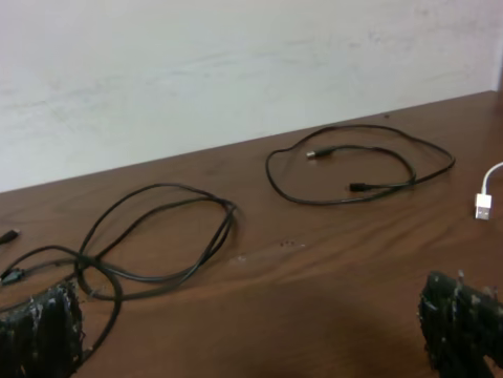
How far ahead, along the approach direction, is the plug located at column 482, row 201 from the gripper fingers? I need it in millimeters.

About 243 millimeters.

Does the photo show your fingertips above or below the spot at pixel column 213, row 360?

Above.

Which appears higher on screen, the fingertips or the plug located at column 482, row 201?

The plug located at column 482, row 201.

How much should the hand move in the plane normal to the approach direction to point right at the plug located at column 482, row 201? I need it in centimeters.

Right: 24.7 centimeters, down: 8.7 centimeters.

